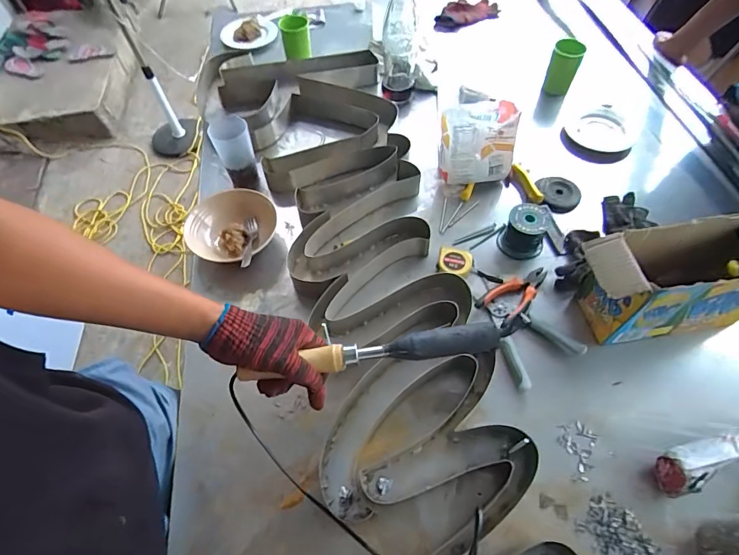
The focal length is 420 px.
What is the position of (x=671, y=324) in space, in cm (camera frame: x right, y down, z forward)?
(46.3, 7.2, 63.7)

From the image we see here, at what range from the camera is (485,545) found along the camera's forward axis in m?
0.525

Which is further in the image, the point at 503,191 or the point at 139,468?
the point at 503,191

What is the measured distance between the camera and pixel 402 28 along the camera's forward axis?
0.935m

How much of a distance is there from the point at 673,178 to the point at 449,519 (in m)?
0.944

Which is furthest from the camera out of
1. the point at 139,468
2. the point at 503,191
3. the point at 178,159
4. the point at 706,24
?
the point at 178,159

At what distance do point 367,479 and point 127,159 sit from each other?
2.094m

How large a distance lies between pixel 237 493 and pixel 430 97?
0.940 metres

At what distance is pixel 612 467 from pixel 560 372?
0.140m

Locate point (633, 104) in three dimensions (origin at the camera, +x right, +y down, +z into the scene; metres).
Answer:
(0.635, -0.416, 1.001)

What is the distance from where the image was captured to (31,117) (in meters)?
1.974

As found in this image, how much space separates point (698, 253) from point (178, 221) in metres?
1.811

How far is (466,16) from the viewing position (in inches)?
48.55

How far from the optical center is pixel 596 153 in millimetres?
915

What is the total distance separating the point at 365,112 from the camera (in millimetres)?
937

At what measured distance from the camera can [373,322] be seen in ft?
2.359

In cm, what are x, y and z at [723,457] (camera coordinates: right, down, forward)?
(45.2, 22.9, 53.1)

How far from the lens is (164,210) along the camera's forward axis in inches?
72.84

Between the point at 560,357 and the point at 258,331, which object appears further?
the point at 560,357

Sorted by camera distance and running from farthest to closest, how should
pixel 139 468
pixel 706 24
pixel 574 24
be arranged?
pixel 574 24 > pixel 706 24 > pixel 139 468

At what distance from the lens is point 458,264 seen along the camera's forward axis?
0.742 meters

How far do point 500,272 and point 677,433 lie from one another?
35.0 cm
